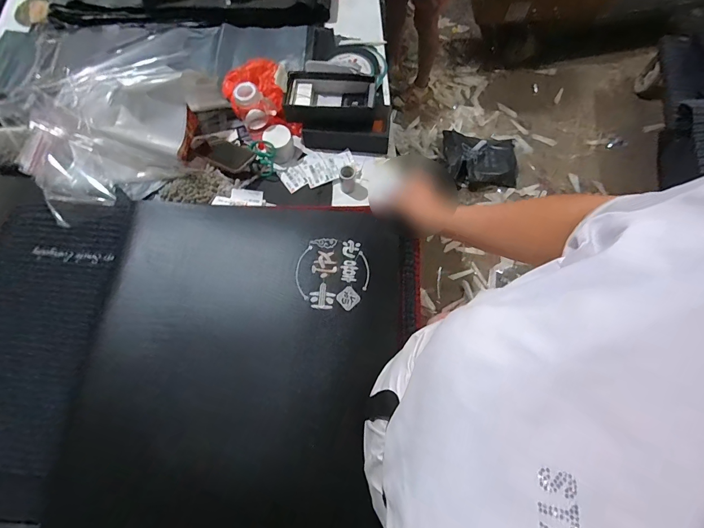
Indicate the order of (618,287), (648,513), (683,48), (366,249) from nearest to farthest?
(648,513) < (618,287) < (366,249) < (683,48)

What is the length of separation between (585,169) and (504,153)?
40.9 cm

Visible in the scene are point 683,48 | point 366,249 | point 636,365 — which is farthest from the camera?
point 683,48

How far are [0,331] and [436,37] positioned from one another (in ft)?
6.986

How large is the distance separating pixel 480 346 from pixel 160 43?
112.3 cm

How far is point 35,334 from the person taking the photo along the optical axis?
0.660 meters

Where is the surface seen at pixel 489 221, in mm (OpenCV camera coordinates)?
(207, -63, 523)

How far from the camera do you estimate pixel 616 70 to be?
6.079 feet

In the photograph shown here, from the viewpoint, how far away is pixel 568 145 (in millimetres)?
1764

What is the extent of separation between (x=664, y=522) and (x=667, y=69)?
2.415 metres

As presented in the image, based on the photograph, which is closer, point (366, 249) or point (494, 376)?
point (494, 376)

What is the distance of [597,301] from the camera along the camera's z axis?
205 mm

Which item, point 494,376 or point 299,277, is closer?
point 494,376

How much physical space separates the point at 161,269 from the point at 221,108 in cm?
45.6

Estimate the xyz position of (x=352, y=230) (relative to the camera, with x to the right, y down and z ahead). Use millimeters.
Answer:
(1, -73, 752)

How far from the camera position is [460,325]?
0.914 feet

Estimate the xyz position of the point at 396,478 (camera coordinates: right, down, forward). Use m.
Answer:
(0.035, 0.170, 0.276)

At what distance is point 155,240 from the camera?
727mm

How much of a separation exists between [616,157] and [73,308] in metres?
2.231

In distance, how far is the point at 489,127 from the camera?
1.791 meters

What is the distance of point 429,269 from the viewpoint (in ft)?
5.050

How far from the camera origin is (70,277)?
70.5cm

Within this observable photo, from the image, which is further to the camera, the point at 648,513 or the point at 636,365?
the point at 636,365
